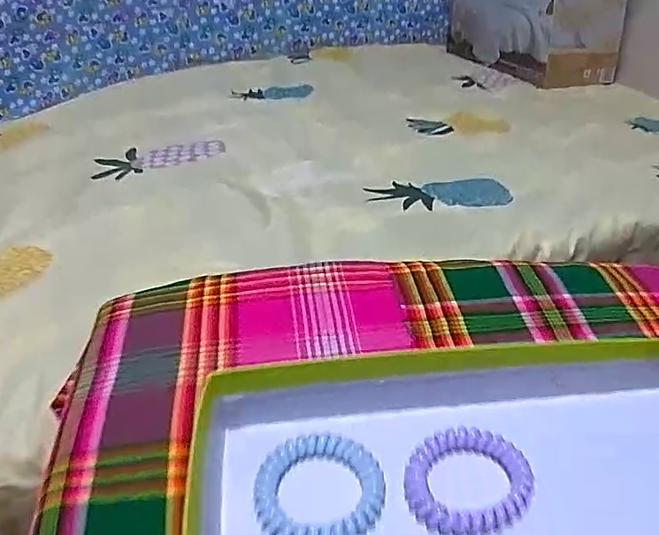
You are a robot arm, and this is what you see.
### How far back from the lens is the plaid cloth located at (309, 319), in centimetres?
Roughly 30.1 centimetres from the viewpoint.

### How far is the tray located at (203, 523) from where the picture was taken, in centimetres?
Its depth is about 17.5 centimetres.

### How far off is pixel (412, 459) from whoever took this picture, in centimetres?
Depth: 21.2 centimetres.

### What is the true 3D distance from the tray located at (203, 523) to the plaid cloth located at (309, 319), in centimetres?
Somewhere around 14.4 centimetres.

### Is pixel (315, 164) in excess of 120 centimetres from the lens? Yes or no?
No

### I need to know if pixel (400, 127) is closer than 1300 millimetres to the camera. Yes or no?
Yes

